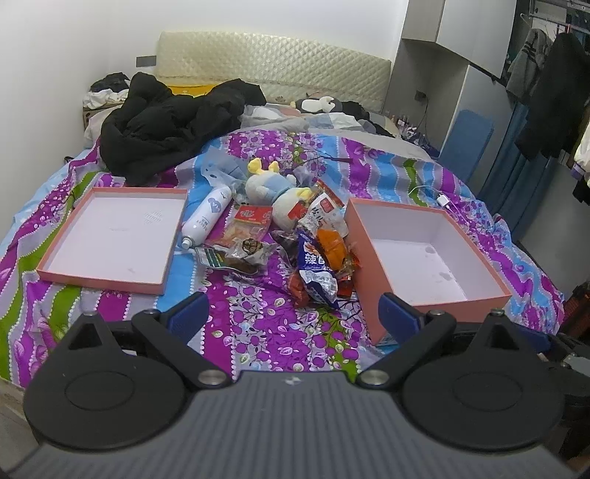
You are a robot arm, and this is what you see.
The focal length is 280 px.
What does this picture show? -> It shows a bed with a colorful cover, on which a pink box, its lid and a pile of packets, a soft toy and a white can-like container are laid out in front of a gripper.
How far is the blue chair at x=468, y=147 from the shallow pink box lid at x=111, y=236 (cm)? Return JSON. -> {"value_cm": 215.8}
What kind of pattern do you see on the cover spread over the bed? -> Colorful stripes with floral and dotted designs
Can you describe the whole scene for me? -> I see a bedroom with a bed under a purple, blue and white cover, with a dark bunched-up blanket near the padded headboard. A pile of snack-like packets, a plush toy and a white cylindrical container lies between a shallow pink lid and an open pink box. Clothes hang on the right, and my dark gripper fills the bottom of the view.
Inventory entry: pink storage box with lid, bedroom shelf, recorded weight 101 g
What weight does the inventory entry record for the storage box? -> The recorded weight is 101 g.
